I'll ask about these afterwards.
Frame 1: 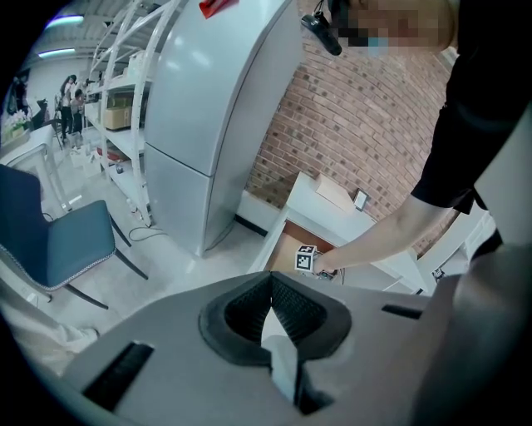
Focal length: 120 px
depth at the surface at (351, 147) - 735 mm
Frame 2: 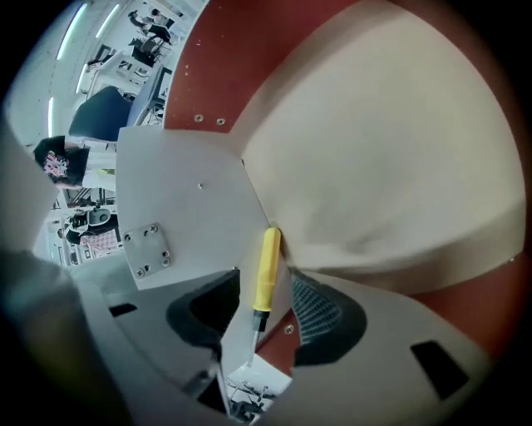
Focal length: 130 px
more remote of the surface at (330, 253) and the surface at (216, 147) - The surface at (216, 147)
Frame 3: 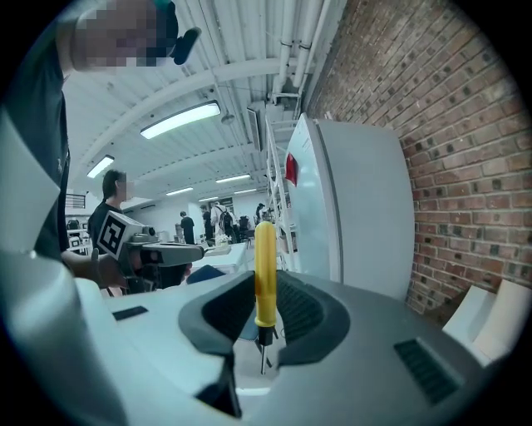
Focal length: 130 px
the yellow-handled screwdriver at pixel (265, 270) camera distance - 106 mm
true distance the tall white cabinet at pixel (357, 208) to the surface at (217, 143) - 2953 mm
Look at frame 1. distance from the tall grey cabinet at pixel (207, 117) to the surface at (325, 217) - 578 mm
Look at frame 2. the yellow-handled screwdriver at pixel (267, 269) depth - 131 mm
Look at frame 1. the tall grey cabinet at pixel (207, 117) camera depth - 342 mm
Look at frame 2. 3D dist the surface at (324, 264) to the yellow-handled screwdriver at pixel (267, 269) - 62 mm
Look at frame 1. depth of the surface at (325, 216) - 508 mm
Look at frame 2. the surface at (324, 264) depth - 120 mm
